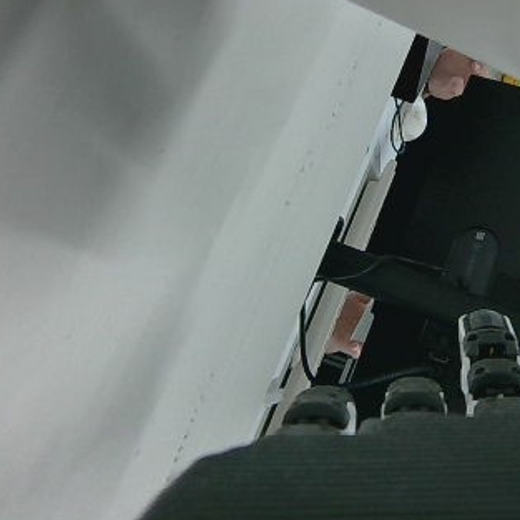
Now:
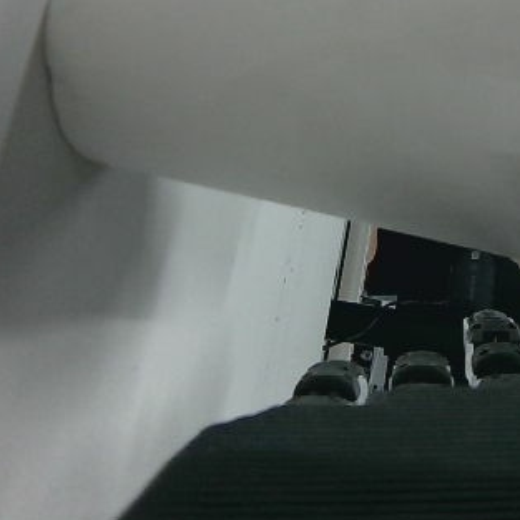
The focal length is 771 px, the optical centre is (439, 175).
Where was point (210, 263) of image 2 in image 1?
[246, 100]
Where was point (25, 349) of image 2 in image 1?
[83, 57]
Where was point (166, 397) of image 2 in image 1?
[181, 203]
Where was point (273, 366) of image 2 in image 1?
[274, 249]
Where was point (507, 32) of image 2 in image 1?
out of view
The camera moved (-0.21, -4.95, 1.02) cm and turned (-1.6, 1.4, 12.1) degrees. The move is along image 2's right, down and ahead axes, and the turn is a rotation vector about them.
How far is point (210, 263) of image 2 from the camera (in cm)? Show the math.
Same point in image 1: (246, 100)
Lens distortion: small
Corrected for the turn = (246, 100) rotated by (1.6, -1.4, -12.1) degrees = (212, 122)
Shift in y = 122 − 263 = -141 px
Pixels from centre = 122 − 175 = -53 px
Depth = (focal length × move down − pixels from centre × move ahead) ÷ shift = (771 × (-4.95) − (-53) × 1.02) ÷ (-141) = (-3816.45 − (-54.06)) ÷ (-141) = -3762.39 ÷ (-141) = 26.7 cm
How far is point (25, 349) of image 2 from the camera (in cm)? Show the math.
Same point in image 1: (83, 57)
Lens distortion: small
Corrected for the turn = (83, 57) rotated by (1.6, -1.4, -12.1) degrees = (39, 114)
Shift in y = 114 − 349 = -235 px
Pixels from centre = 114 − 175 = -61 px
Depth = (focal length × move down − pixels from centre × move ahead) ÷ shift = (771 × (-4.95) − (-61) × 1.02) ÷ (-235) = (-3816.45 − (-62.22)) ÷ (-235) = -3754.23 ÷ (-235) = 16.0 cm
